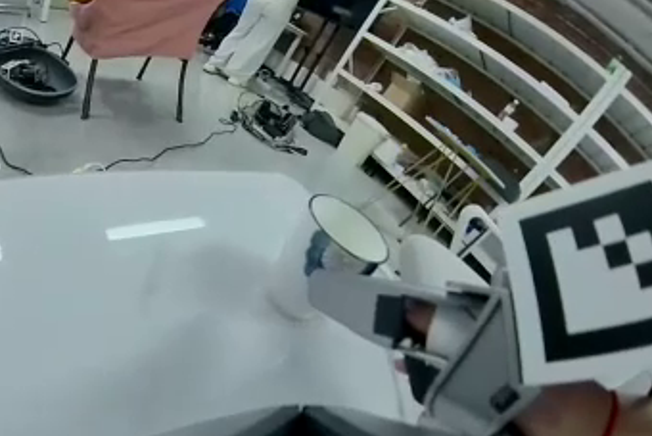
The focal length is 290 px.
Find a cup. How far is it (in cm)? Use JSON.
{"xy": [328, 218], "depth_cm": 23.1}
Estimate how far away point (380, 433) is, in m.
0.081
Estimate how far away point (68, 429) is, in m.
0.118
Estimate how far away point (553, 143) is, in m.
1.917
